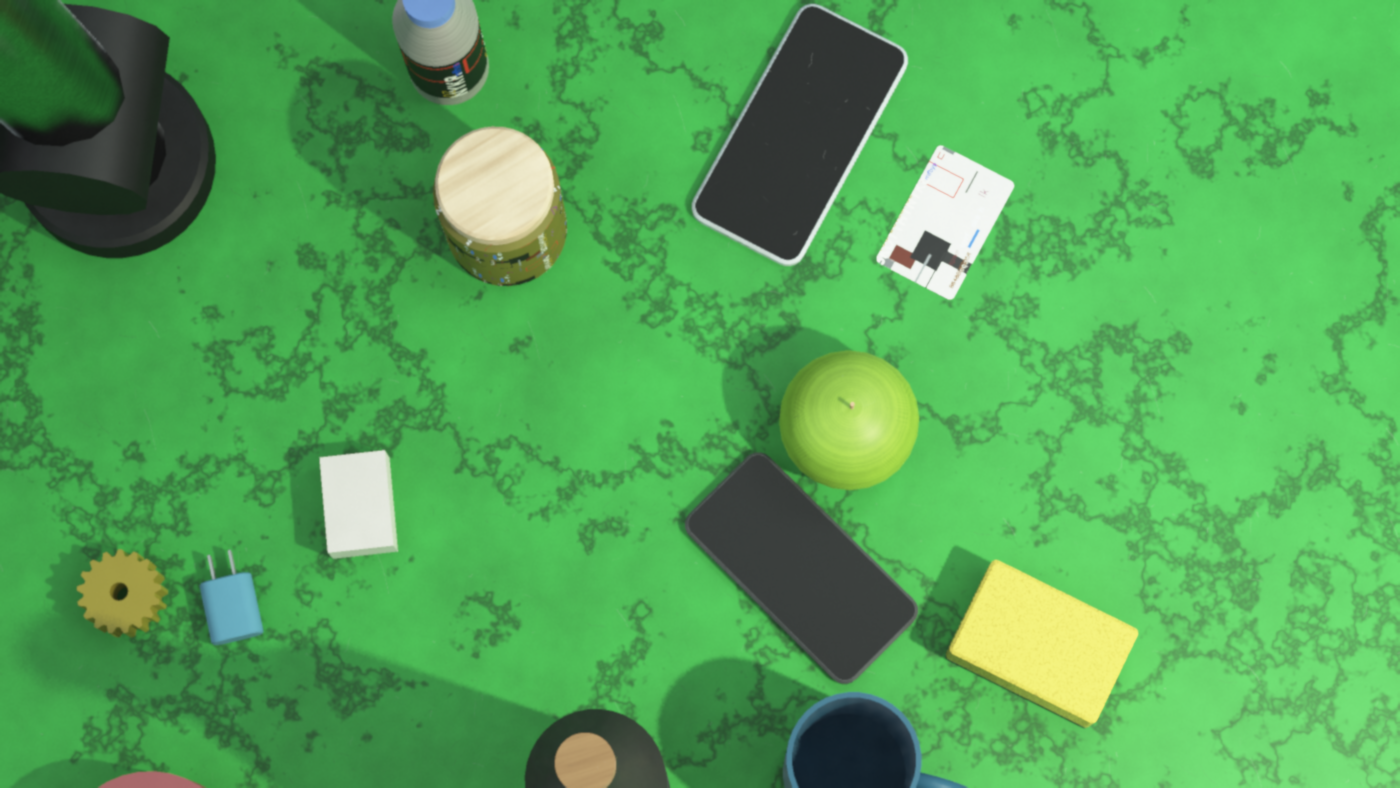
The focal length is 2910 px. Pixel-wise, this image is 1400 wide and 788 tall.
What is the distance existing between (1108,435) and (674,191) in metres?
0.309

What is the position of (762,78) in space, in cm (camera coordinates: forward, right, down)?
(183.2, 3.9, -19.8)

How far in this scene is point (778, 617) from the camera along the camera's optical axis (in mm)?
1763

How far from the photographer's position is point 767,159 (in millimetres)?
1821

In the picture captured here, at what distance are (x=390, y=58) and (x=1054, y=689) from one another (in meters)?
0.574

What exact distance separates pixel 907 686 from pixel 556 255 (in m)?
0.341

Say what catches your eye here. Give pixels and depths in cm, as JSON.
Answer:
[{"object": "card", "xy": [945, 222], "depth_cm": 181.9}, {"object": "sponge", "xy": [1041, 644], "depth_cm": 172.6}]

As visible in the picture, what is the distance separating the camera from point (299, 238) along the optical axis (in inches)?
71.73

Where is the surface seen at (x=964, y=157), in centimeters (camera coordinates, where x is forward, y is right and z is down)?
(182.8, 16.6, -14.8)

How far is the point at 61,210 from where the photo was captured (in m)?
1.751

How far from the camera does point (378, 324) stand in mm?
1810

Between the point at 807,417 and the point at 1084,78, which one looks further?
the point at 1084,78

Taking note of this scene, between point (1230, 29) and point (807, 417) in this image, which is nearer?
point (807, 417)

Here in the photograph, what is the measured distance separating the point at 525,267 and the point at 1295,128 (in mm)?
492

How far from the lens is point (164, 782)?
5.599ft

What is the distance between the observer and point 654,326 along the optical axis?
5.933ft

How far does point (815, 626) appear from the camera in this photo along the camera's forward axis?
69.35 inches
